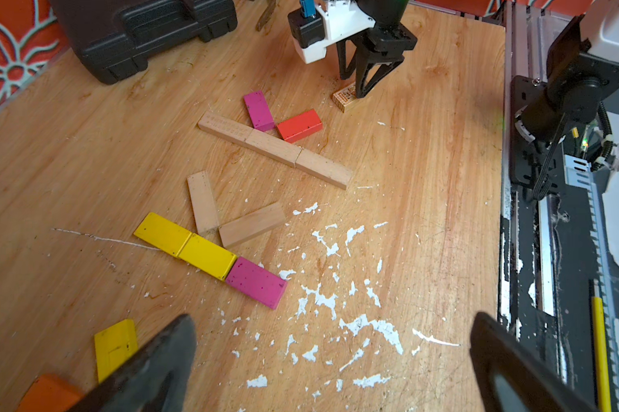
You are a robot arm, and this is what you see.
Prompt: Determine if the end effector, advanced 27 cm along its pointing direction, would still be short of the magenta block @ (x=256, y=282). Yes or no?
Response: no

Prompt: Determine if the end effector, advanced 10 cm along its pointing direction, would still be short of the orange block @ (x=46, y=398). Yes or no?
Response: no

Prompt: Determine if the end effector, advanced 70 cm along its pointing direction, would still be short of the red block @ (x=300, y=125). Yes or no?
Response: no

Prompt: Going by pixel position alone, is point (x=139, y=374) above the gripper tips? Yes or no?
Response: no

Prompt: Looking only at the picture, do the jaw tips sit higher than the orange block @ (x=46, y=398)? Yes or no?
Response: yes

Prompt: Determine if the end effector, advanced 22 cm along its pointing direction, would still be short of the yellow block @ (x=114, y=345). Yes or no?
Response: no

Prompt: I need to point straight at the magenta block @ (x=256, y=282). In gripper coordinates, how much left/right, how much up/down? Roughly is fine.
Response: 8 cm to the left and 15 cm down

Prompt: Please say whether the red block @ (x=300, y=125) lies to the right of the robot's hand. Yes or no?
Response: no

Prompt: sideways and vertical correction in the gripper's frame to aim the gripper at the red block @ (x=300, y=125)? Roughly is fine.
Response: 5 cm to the left and 4 cm down

